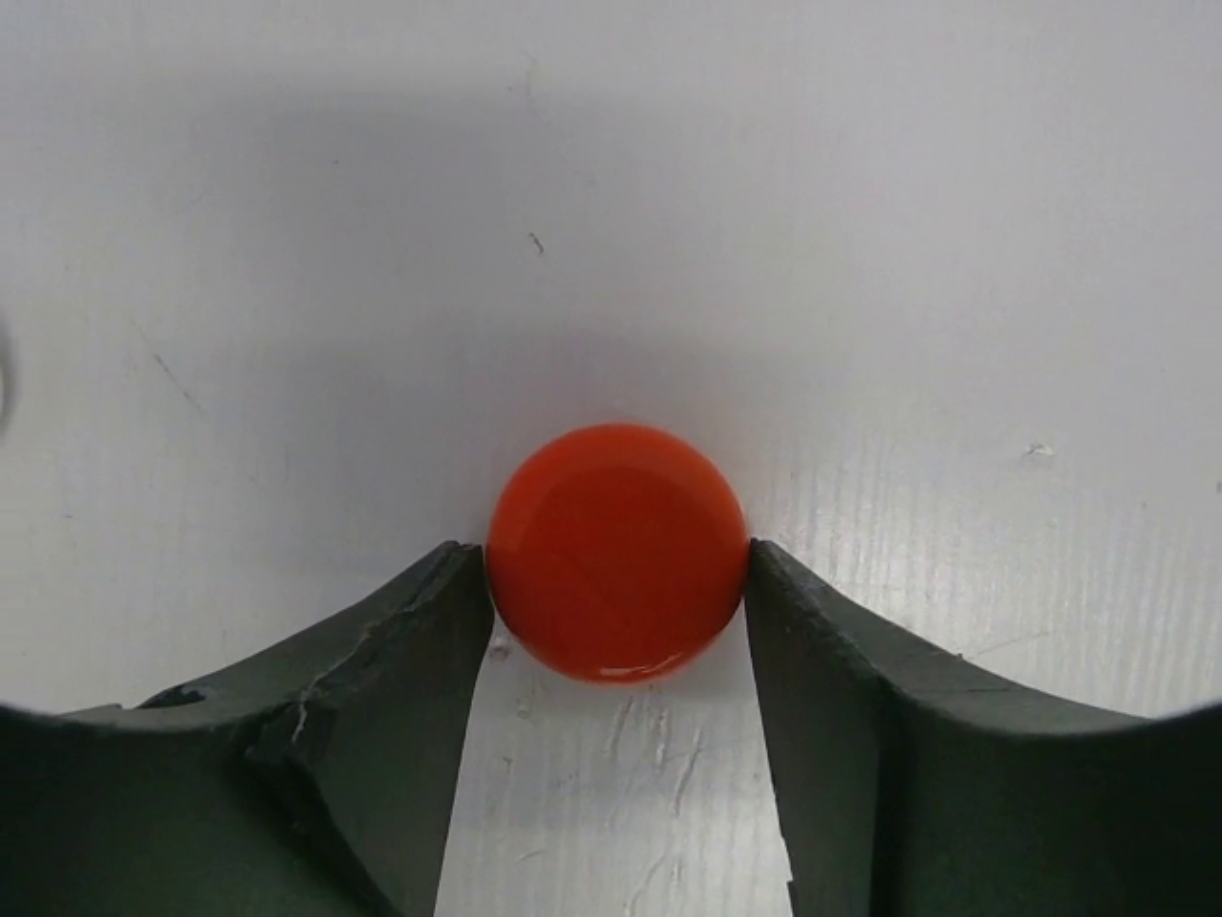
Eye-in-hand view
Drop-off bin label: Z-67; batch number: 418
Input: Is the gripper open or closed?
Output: Partly open, around an object
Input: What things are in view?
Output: A round, shiny object, two dark gripper fingers, a scuffed pale surface and a bit of something at the left edge.
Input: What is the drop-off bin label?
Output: The drop-off bin label is Z-67.
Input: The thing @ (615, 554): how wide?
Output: About 4.7 cm
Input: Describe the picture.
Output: Two dark gripper fingers are on either side of a glossy red-orange round object above a pale, scratched surface.
